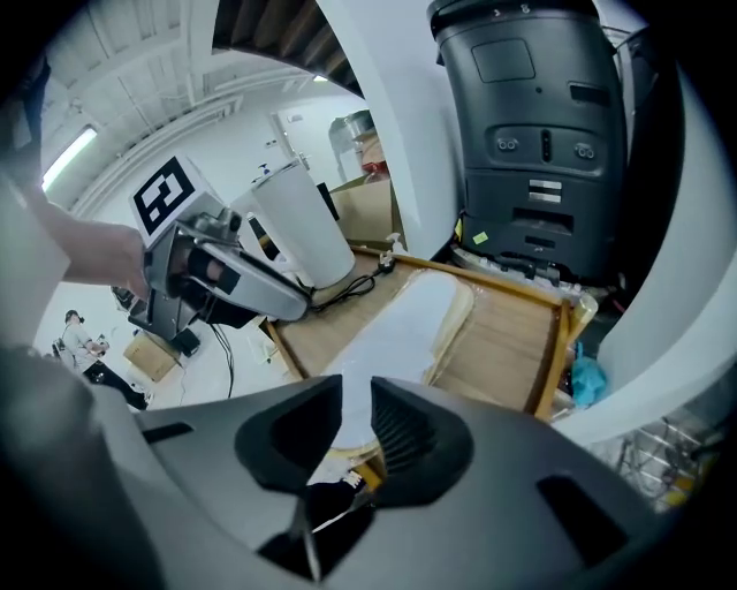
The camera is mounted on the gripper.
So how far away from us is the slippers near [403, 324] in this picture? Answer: 21.0 cm
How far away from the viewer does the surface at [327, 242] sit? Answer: 35.6 cm
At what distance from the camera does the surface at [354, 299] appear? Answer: 32.9 cm
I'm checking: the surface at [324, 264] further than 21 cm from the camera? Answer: yes
